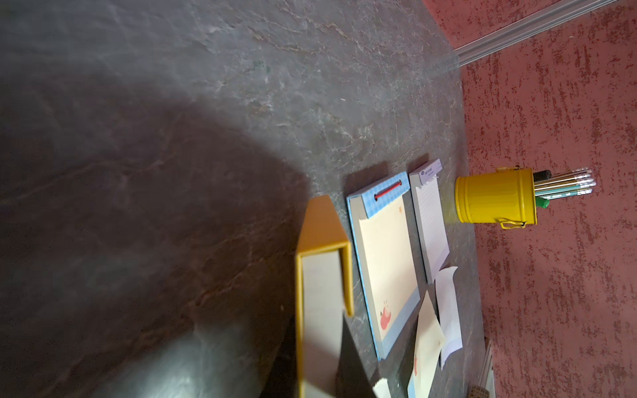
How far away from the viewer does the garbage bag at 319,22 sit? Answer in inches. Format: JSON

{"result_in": null}

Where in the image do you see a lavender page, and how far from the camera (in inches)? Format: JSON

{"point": [448, 310], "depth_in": 14.4}

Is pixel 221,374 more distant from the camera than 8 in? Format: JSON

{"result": false}

